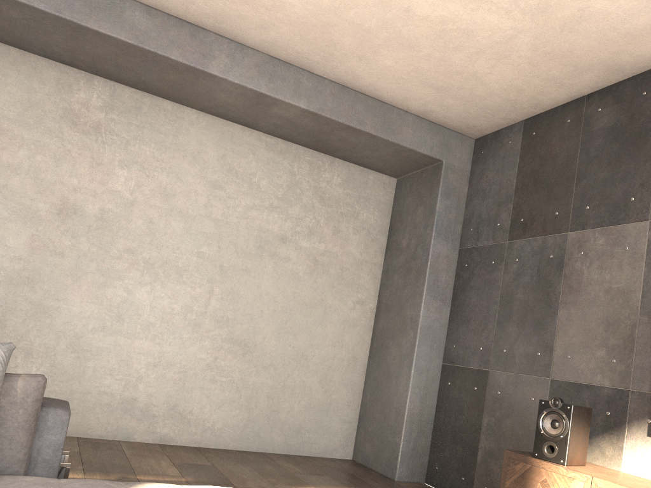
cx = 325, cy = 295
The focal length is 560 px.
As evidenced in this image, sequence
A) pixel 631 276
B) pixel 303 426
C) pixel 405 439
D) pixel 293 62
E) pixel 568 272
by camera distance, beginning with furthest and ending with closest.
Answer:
pixel 303 426 → pixel 405 439 → pixel 293 62 → pixel 568 272 → pixel 631 276

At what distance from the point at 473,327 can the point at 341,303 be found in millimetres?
1274

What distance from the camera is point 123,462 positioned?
3.73m

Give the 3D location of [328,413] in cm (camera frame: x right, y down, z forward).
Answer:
(3, 109, 517)

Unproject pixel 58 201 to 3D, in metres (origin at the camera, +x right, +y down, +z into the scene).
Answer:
(-2.01, -0.71, 4.22)

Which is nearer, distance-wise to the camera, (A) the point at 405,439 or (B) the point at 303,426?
(A) the point at 405,439

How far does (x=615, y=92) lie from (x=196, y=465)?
3863mm

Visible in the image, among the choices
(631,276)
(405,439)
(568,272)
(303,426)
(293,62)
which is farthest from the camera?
(303,426)

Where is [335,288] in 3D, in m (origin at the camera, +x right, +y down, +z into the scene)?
(0.09, -0.07, 5.23)

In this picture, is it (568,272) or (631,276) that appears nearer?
(631,276)

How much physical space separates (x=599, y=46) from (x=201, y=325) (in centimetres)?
347

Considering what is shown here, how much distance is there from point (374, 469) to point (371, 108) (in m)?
3.07

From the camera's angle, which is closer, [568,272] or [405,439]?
[568,272]

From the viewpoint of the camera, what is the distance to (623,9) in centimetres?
308

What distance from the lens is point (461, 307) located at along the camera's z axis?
4.76 metres

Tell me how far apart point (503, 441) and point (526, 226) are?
1.61 m

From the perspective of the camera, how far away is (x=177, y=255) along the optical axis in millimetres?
4605

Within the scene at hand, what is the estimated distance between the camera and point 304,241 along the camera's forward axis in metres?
5.11

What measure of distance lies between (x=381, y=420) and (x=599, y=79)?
3.13m

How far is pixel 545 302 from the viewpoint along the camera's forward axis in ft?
13.0

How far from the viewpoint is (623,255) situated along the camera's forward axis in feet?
11.4

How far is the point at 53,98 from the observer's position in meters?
4.22

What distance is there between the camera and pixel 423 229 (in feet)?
16.3
